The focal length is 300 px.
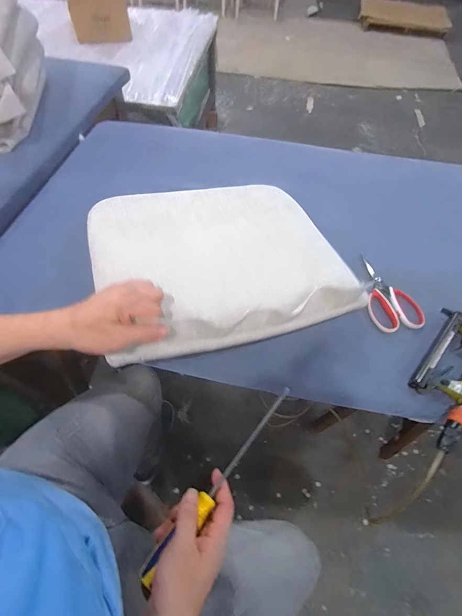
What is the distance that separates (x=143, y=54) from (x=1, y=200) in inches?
50.58

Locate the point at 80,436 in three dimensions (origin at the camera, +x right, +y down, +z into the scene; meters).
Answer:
(-0.250, 0.214, 0.499)

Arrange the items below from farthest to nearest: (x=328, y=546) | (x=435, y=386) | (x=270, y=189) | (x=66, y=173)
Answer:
(x=328, y=546) → (x=66, y=173) → (x=270, y=189) → (x=435, y=386)

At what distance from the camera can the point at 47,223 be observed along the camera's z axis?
2.212 feet

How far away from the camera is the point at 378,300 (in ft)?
1.90

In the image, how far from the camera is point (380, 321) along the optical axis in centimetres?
55.9

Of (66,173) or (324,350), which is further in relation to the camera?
(66,173)

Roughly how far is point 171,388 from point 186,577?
91.0 cm

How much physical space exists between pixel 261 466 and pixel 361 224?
2.808 feet

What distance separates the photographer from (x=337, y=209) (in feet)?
2.77

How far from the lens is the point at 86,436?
1.652 ft

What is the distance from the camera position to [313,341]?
0.52 meters

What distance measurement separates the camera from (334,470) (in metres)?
1.07

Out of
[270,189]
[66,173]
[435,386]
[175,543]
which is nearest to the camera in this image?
[175,543]

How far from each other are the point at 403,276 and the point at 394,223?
15.0cm

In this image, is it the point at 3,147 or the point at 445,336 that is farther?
the point at 3,147

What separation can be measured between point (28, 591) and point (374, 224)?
3.016 ft

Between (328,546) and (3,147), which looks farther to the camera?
(328,546)

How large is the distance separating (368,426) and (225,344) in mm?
951

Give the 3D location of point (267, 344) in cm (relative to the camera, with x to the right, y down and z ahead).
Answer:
(6.5, 6.4, 53.1)

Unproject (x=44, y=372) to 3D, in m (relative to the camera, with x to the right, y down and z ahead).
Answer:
(-0.552, 0.190, 0.888)

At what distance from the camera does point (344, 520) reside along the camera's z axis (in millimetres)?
1011

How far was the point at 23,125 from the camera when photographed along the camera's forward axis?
0.74 meters
